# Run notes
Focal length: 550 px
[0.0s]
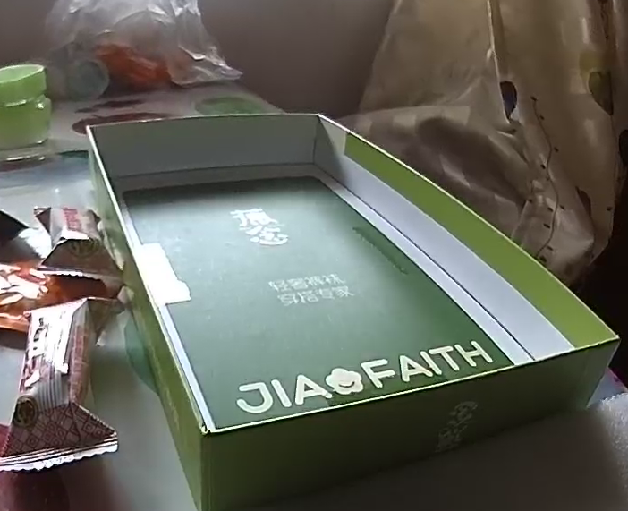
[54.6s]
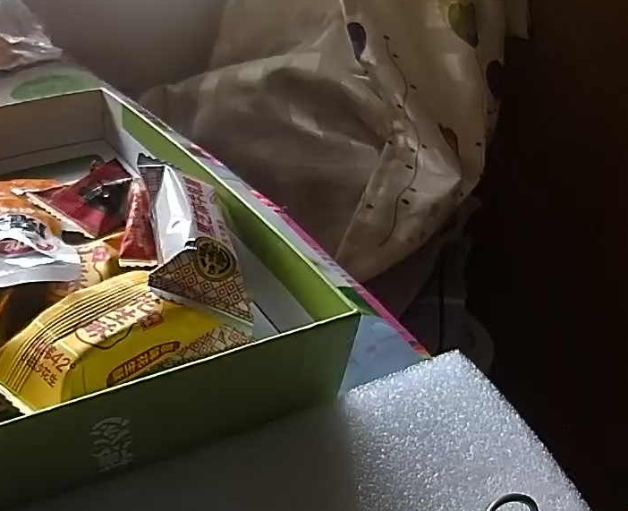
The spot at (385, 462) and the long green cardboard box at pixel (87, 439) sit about 3 inches from each other.
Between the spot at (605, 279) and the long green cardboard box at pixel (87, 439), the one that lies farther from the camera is the spot at (605, 279).
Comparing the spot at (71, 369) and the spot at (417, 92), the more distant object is the spot at (417, 92).
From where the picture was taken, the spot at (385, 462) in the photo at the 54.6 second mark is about 6 inches away.
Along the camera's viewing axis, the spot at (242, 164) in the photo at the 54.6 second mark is 25 inches out.
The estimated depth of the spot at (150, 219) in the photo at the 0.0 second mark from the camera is 11 inches.
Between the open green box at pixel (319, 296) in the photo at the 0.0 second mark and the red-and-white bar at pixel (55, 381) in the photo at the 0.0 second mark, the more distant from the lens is the open green box.
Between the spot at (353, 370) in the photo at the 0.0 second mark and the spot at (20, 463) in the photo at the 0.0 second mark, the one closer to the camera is the spot at (20, 463) in the photo at the 0.0 second mark.
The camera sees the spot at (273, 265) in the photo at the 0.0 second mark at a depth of 10 inches.
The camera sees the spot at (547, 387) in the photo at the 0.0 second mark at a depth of 6 inches.
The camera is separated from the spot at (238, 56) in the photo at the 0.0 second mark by 29 inches.
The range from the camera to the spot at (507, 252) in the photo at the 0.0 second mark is 9 inches.
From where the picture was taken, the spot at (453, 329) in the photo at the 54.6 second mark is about 28 inches away.
